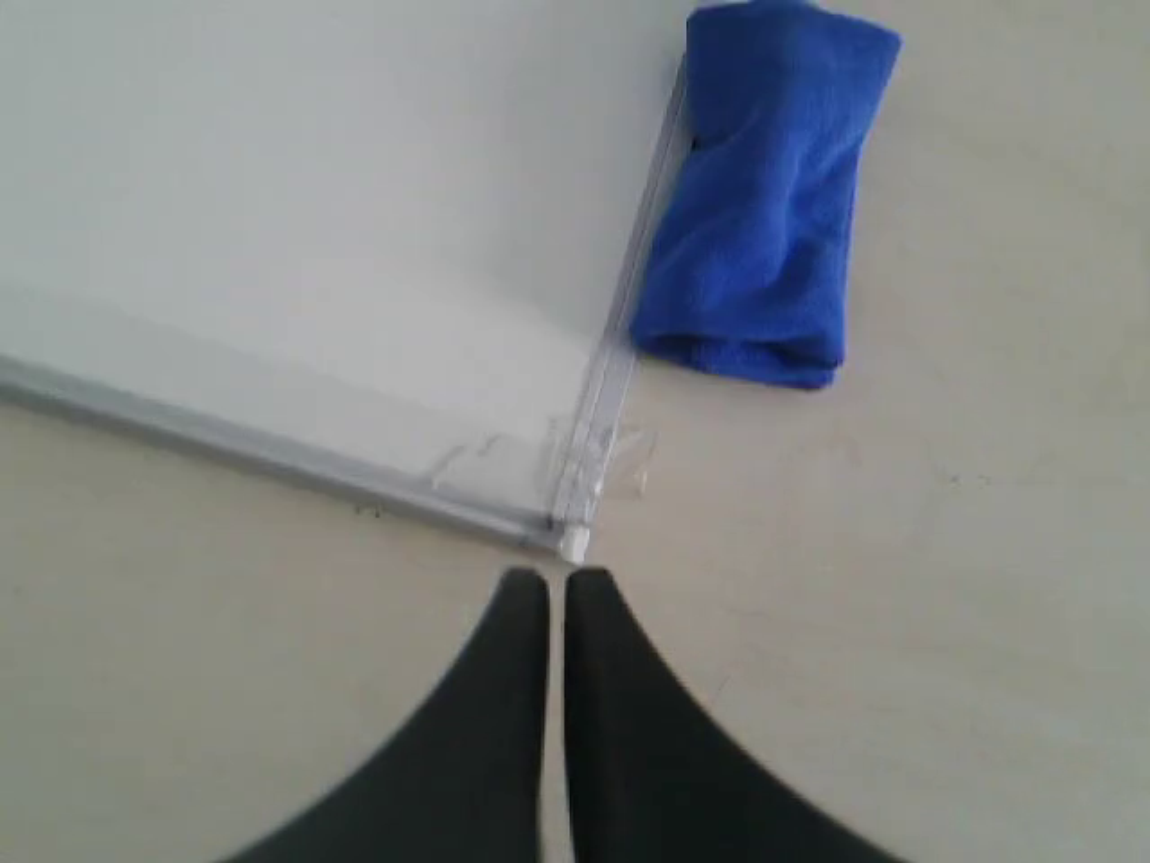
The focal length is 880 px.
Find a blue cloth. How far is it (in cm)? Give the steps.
Position in the image: (744, 292)
Endpoints: (681, 173), (853, 205)
Size in the image = √((853 − 681)² + (205 − 173)²) = 175 px
Physical size ≈ 6.9 cm
Depth = focal length × physical size ÷ size in the image = 880 × 6.9 ÷ 175 = 34.7 cm
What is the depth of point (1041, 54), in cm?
41.9
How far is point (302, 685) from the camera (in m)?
0.302
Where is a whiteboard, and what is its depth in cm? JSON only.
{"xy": [320, 238], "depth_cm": 33.7}
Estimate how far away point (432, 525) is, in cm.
32.2
